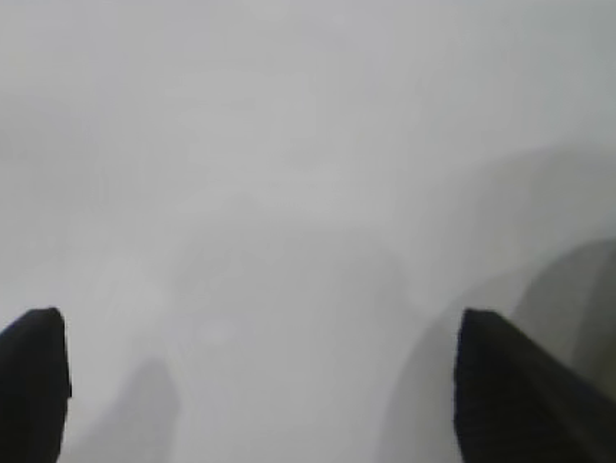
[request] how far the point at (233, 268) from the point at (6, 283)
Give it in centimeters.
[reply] Approximately 8.5 centimetres
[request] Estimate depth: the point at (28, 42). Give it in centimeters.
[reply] Approximately 28.6 centimetres
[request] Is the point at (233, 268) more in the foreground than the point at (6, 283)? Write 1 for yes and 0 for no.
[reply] 0
